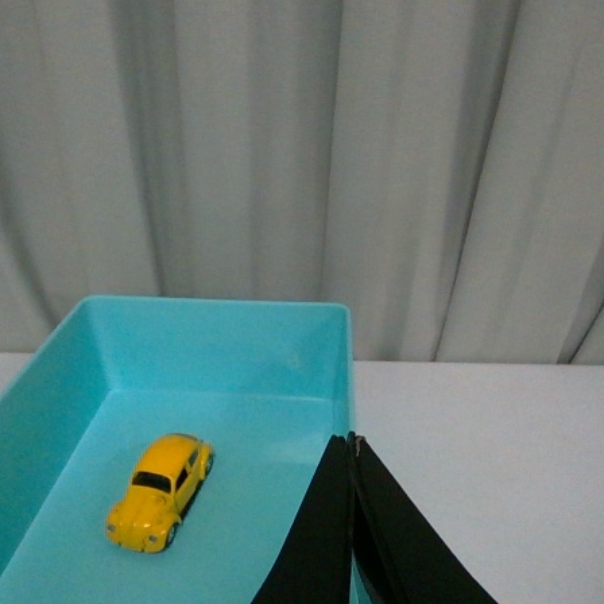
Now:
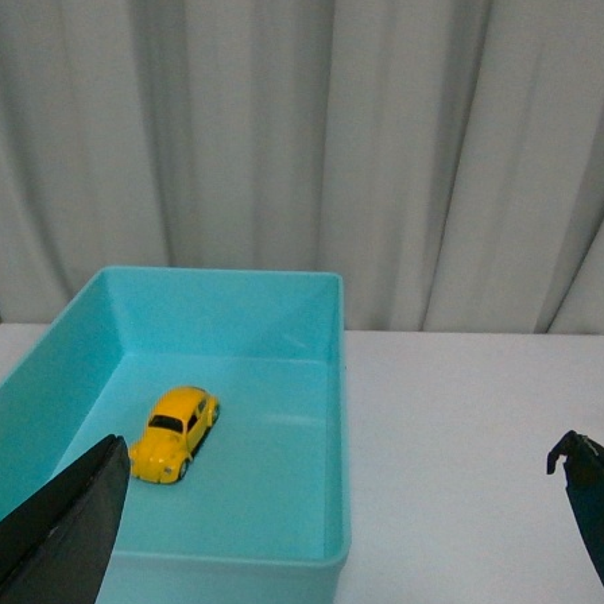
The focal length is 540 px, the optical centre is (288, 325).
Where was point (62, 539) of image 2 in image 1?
on the gripper
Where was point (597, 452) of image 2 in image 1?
on the gripper
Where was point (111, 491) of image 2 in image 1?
on the gripper
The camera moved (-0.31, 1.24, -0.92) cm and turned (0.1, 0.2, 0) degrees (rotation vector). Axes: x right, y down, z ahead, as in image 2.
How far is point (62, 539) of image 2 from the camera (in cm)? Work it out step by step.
Same point in image 1: it moves with the camera, so can't triangulate
Depth by eye ≈ 7.6 cm
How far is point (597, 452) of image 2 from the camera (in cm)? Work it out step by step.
Same point in image 1: it moves with the camera, so can't triangulate
Depth by eye ≈ 9.2 cm
